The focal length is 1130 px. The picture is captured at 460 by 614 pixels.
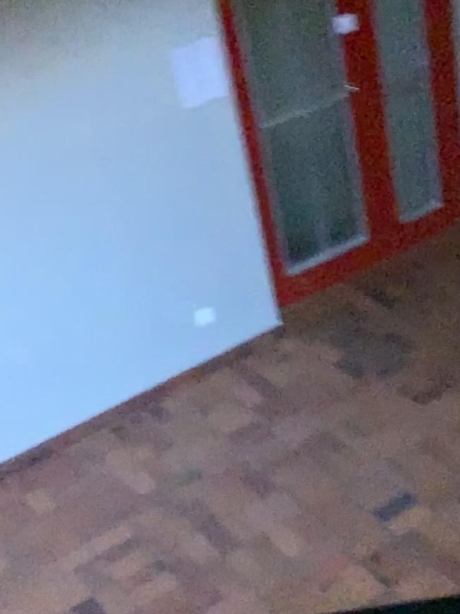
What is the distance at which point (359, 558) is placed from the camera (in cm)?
458

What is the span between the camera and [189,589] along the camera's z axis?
458 cm

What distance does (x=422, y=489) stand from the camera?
485 centimetres

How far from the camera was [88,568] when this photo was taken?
4833 mm

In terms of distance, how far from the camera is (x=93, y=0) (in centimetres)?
478
